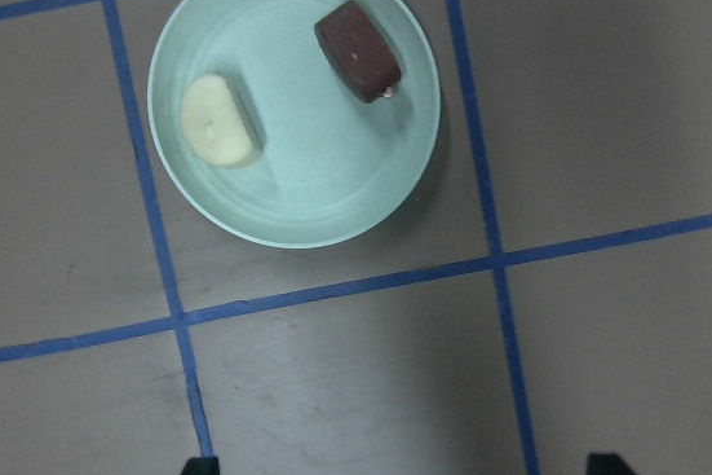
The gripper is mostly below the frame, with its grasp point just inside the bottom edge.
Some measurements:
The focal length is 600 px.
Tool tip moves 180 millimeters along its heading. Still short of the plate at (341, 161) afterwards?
Yes.
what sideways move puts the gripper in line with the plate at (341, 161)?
Left 0.020 meters.
